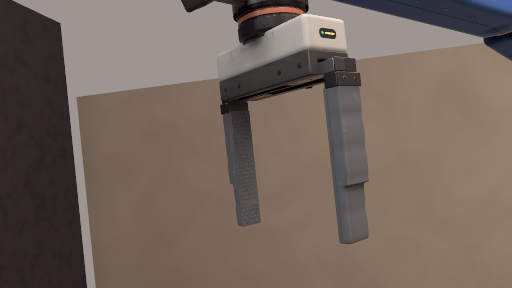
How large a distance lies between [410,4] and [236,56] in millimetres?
203

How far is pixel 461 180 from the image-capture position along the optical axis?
1761 millimetres

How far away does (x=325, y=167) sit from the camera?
6.053ft

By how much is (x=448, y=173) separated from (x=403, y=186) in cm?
20.4

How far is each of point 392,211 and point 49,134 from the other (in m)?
1.489

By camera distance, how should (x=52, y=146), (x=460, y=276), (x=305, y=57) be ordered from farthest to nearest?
(x=460, y=276) → (x=52, y=146) → (x=305, y=57)

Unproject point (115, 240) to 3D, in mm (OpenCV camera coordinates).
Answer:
(-713, 489, 1994)

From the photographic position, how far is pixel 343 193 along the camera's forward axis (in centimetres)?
29.4

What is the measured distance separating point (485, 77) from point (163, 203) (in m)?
1.607

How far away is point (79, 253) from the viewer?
1613 millimetres

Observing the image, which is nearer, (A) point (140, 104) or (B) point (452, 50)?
(B) point (452, 50)

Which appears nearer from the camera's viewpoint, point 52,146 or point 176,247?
point 52,146

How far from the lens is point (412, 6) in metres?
0.426

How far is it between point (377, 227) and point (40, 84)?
1539 mm

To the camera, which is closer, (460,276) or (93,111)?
(460,276)

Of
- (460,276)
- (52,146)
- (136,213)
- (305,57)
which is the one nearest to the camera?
(305,57)

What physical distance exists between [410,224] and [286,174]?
0.607m

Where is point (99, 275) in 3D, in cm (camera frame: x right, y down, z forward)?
(-79.9, 67.1, 200.7)

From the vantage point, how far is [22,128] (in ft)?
4.491

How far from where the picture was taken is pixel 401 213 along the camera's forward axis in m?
1.798

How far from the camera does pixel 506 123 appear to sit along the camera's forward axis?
1.734 metres

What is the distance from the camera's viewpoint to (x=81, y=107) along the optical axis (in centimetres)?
201.7

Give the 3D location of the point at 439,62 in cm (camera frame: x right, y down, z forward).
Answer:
(82.7, -36.7, 177.2)
